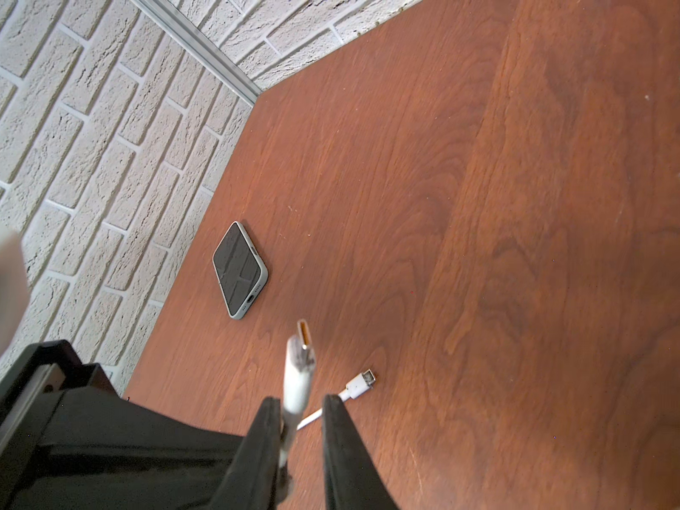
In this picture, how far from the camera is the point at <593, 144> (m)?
Around 0.185 m.
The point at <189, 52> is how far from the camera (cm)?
Estimated at 57.1 cm.
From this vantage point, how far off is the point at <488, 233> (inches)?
Roughly 7.9 in.
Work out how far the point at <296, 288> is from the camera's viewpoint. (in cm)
30.3 cm, roughly.
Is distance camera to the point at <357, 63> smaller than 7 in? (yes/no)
no
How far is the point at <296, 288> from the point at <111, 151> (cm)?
My estimate is 48.9 cm.
